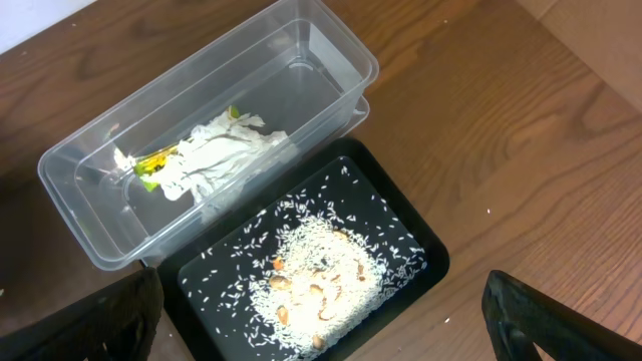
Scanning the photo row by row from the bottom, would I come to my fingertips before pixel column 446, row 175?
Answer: Yes.
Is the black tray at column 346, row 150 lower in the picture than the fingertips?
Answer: No.
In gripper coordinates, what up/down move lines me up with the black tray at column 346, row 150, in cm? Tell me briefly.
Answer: Shift 6.5 centimetres down.
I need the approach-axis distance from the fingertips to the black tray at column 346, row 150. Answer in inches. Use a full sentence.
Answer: The forward distance from the fingertips along the gripper's axis to the black tray at column 346, row 150 is 12.3 inches.
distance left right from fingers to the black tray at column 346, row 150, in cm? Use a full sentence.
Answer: Compared with the fingertips, the black tray at column 346, row 150 sits off to the side by 3.3 centimetres right.
